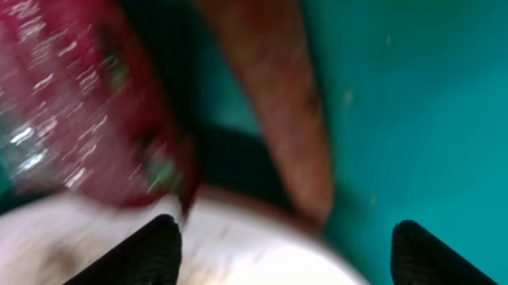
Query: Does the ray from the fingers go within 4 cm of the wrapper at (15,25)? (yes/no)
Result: No.
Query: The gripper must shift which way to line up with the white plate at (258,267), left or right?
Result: left
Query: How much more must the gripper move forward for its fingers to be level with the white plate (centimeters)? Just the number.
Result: 4
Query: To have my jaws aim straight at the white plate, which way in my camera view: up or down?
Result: down
